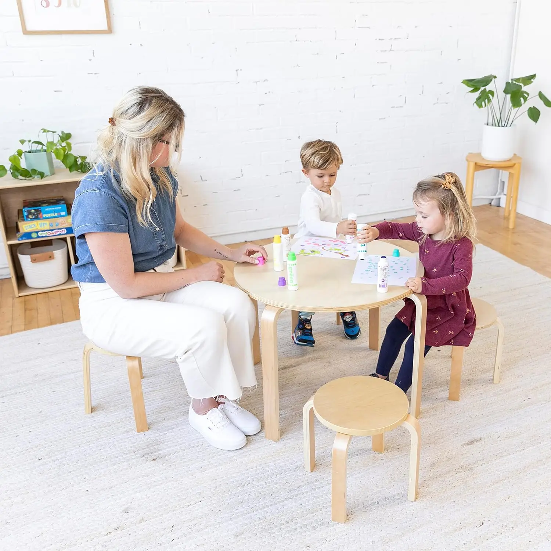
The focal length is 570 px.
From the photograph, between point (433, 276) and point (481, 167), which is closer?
point (433, 276)

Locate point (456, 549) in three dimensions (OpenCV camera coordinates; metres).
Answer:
(0.45, 0.68, 1.42)

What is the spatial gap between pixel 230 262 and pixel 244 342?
160 cm

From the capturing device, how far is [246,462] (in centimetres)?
175

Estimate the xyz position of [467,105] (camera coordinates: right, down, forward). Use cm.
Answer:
(133, -117, 394)

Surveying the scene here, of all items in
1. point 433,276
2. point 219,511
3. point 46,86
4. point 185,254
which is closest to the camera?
point 219,511

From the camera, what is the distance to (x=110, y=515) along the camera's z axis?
157 centimetres

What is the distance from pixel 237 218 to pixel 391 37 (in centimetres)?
149

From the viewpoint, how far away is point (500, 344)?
204cm

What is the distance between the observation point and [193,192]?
347cm

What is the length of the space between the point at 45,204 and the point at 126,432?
1561mm

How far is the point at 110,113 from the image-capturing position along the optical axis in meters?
3.16

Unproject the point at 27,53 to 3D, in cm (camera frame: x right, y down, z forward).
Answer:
(-126, -113, 290)

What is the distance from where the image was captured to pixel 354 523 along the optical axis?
4.96ft

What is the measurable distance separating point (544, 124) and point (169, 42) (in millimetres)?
2433

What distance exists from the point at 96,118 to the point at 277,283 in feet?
6.19

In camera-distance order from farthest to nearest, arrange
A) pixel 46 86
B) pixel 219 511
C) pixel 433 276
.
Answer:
1. pixel 46 86
2. pixel 433 276
3. pixel 219 511

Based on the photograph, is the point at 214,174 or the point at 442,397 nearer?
the point at 442,397

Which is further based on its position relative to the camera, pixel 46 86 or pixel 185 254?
pixel 185 254

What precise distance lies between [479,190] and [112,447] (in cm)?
335

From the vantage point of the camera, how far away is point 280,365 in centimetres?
229

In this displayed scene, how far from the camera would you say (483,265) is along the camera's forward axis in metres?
3.14

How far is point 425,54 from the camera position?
3703mm
